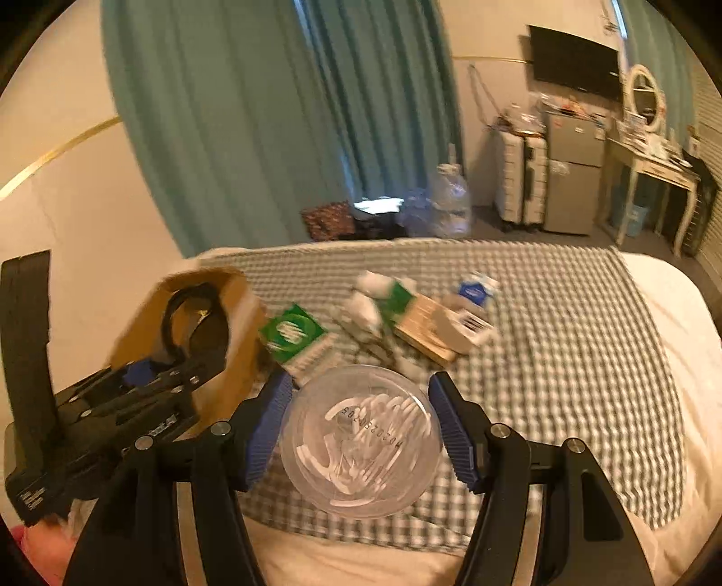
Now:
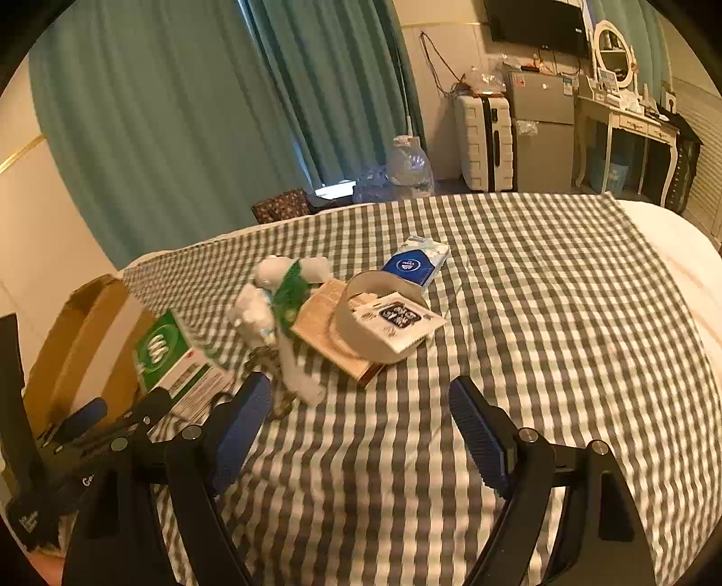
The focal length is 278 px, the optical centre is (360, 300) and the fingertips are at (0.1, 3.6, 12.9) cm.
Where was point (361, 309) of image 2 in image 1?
[450, 318]
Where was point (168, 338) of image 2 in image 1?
[301, 325]
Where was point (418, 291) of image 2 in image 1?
[479, 310]
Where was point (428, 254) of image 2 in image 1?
[485, 286]
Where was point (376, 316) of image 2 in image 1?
[459, 323]
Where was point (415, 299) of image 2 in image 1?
[478, 315]
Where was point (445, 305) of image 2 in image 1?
[494, 321]
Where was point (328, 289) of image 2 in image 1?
[421, 303]
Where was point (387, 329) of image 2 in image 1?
[468, 332]
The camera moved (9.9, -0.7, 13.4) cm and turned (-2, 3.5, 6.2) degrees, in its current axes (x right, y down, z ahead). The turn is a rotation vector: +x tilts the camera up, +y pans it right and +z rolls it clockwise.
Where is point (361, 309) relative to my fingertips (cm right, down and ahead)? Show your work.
In image 1: (450, 318)
Lens distortion: too large to triangulate
Depth ≈ 24.1 cm
Right of the camera = (x − centre x) × depth ÷ focal length = (361 − 360) × 24.1 ÷ 278 = 0.1 cm
Down from the camera = (y − centre y) × depth ÷ focal length = (309 − 300) × 24.1 ÷ 278 = 0.8 cm
From the fingertips = (right, down, depth) − fingertips = (0.1, 0.8, 24.1) − (0.1, 3.6, 12.9) = (0.0, -2.8, 11.2) cm
Between the fingers? no
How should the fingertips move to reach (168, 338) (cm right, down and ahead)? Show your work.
In image 1: (301, 325)
Lens distortion: too large to triangulate
Depth ≈ 23.4 cm
Right of the camera ≈ -19.8 cm
Down from the camera ≈ 3.9 cm
From the fingertips = (right, down, depth) − fingertips = (-19.8, 3.9, 23.4) − (0.1, 3.6, 12.9) = (-19.9, 0.3, 10.5) cm
Between the fingers? no
